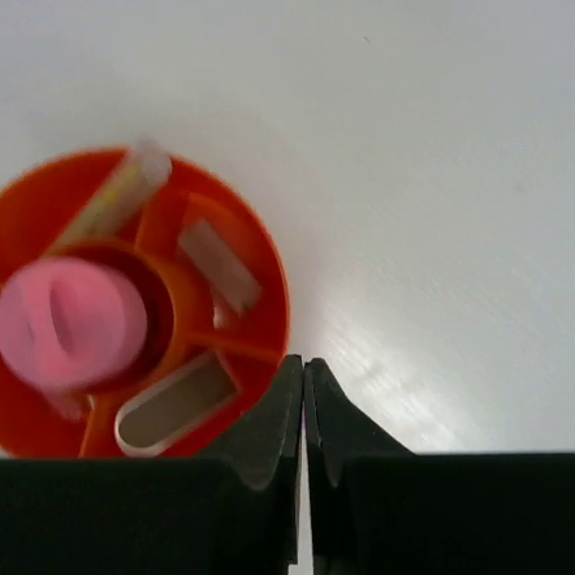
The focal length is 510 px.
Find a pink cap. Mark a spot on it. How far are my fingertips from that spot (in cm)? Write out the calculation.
Where the fingertips would meet: pixel (303, 367), depth ≈ 14.9 cm
Pink cap: pixel (69, 319), depth ≈ 16.0 cm
Ahead = object depth - fingertip depth = 16.0 - 14.9 = 1.1 cm
Right of the fingertips ≈ -7.3 cm
Down from the fingertips ≈ -1.3 cm
Total distance = √(ahead² + right² + down²) = √(1.1² + (-7.3)² + (-1.3)²) = 7.5 cm
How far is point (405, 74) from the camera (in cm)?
31.8
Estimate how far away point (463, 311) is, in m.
0.317
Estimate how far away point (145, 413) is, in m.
0.241
